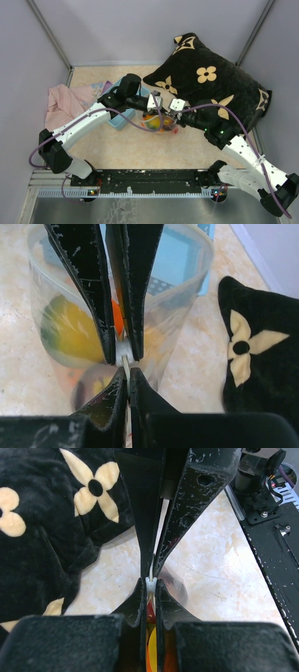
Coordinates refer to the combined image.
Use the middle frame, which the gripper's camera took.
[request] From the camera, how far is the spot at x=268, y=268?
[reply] Approximately 638 millimeters.
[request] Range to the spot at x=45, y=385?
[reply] Approximately 344 millimeters.
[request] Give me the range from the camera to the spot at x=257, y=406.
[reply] Approximately 382 millimeters.
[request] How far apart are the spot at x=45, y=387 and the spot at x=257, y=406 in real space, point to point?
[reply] Approximately 330 millimeters.
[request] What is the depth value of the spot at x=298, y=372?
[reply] Approximately 363 millimeters.
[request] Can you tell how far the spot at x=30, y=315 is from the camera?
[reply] Approximately 372 millimeters.
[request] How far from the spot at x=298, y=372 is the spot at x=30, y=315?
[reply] Approximately 424 millimeters.
